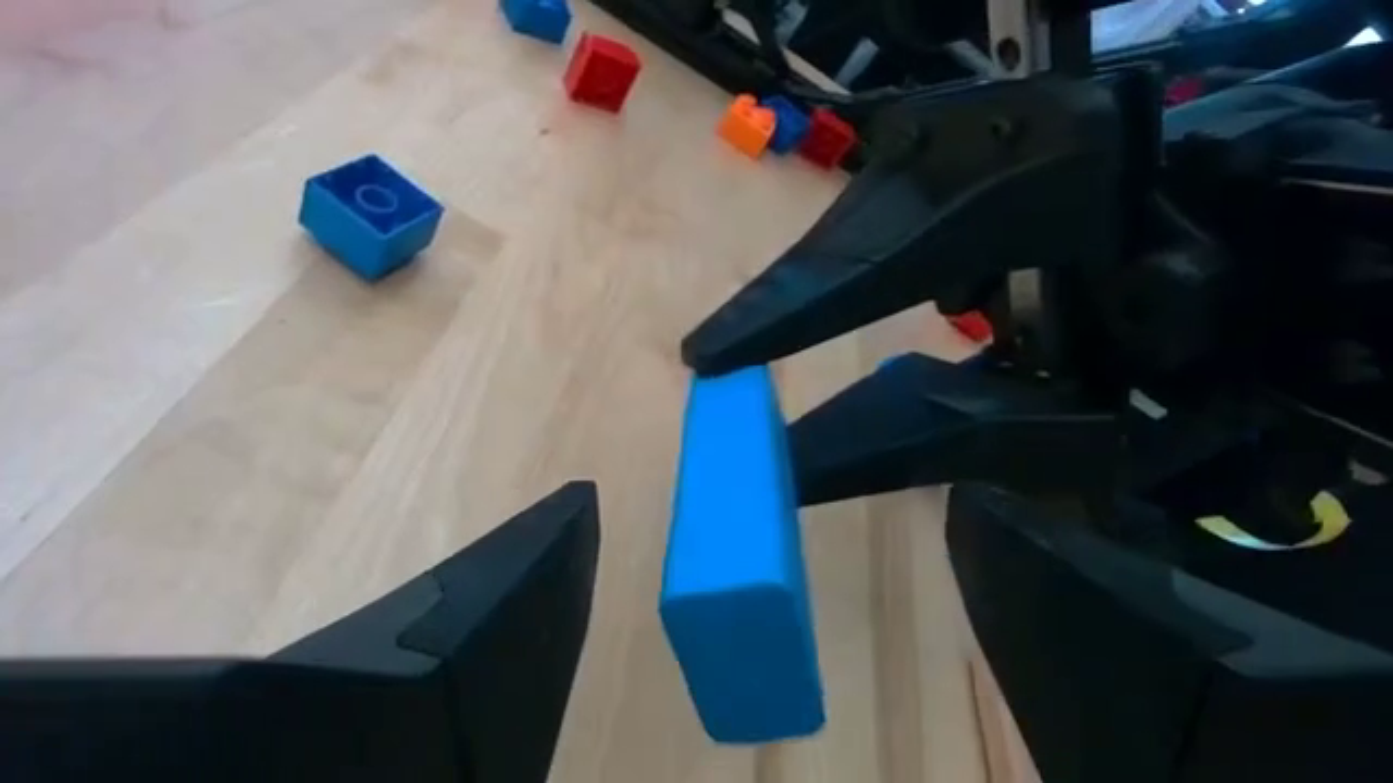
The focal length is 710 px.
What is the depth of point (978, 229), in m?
0.130
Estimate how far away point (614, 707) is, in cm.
20.1
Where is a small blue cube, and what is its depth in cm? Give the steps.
Position in the image: (371, 216)
Edges: (335, 255), (397, 174)
Apparent span = sqrt((397 - 335)^2 + (255 - 174)^2) = 102 px
Real span: about 3.7 cm
Depth = focal length * real span / apparent span = 710 * 3.7 / 102 = 25.8 cm
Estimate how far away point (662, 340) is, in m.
0.309
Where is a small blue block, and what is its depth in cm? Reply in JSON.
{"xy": [732, 605], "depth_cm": 7.9}
